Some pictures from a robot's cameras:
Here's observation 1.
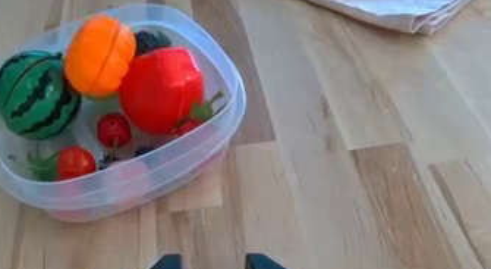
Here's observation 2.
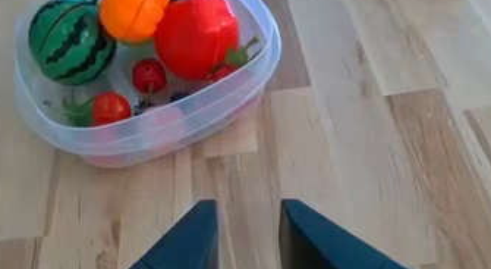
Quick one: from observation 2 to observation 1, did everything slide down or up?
Down.
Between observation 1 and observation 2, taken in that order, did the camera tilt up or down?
Down.
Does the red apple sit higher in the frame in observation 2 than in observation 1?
Yes.
